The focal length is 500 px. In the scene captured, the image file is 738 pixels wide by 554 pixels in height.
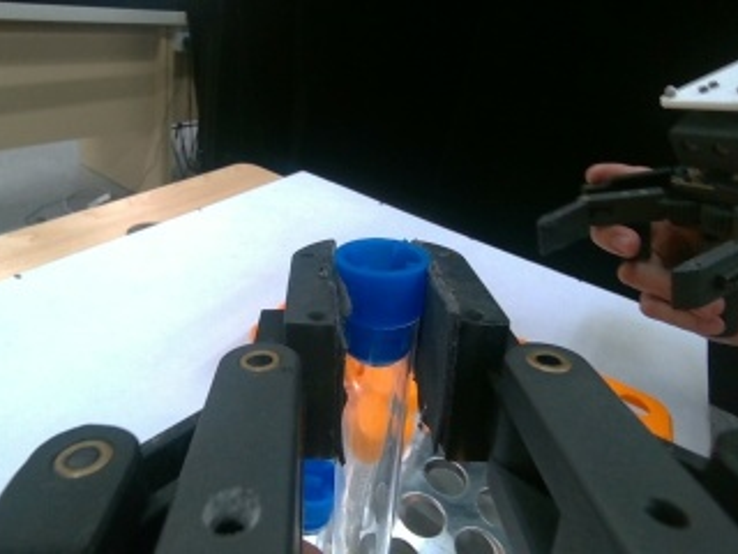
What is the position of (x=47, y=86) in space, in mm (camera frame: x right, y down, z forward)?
(-987, -586, 1443)

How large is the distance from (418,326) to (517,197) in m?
1.14

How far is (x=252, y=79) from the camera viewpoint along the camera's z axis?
1.44 m

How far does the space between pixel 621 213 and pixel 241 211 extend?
1.234 ft

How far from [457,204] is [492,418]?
47.81 inches

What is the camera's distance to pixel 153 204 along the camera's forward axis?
1.857 ft

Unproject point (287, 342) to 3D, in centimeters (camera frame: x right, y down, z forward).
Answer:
(-1.3, 1.0, 7.8)

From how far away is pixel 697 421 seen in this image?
0.39 metres

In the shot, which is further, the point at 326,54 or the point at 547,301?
the point at 326,54

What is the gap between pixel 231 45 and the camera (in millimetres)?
1385

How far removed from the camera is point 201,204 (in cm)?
58.9

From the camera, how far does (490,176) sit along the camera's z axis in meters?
1.20

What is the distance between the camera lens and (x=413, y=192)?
1322 mm

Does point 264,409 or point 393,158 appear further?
point 393,158

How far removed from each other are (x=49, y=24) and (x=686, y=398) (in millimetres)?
1718

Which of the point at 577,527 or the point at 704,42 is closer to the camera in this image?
the point at 577,527

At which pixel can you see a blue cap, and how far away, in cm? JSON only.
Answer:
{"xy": [381, 282], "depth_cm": 9.2}

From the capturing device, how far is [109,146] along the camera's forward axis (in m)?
1.92
